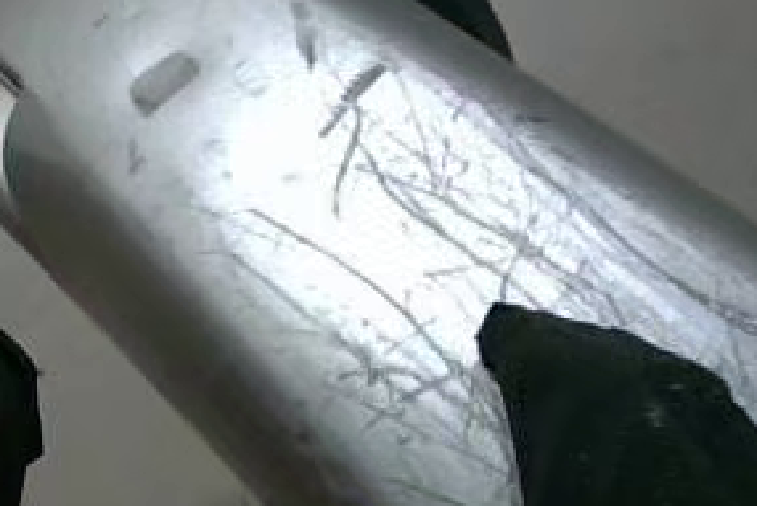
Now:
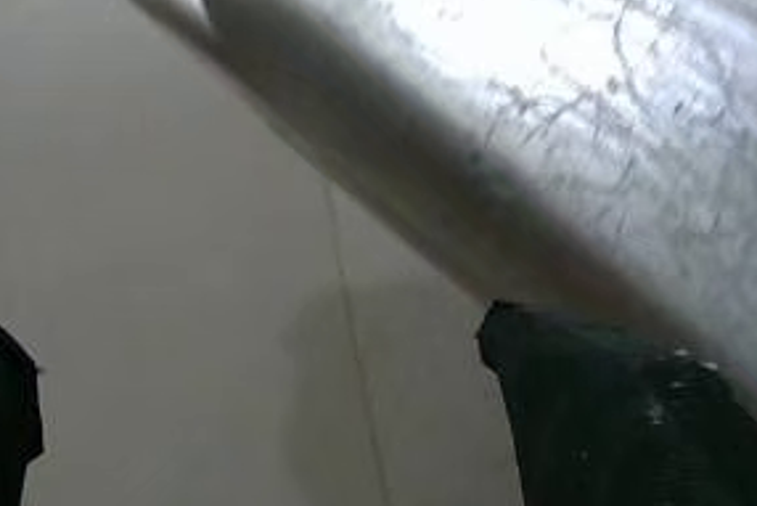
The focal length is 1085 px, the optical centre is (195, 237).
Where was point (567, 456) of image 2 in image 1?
on the gripper
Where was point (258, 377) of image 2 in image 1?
out of view
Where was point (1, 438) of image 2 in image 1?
on the gripper
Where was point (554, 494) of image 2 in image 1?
on the gripper
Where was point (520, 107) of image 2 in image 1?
moved
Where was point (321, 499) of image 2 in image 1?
out of view
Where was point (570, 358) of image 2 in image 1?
on the gripper
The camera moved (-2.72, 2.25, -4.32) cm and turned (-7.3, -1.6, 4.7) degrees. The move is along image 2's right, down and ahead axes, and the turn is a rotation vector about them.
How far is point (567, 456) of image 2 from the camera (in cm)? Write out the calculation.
Same point in image 1: it moves with the camera, so can't triangulate
Depth ≈ 8.8 cm
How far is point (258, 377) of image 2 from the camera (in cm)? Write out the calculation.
Same point in image 1: out of view, so can't triangulate
Depth ≈ 45.1 cm
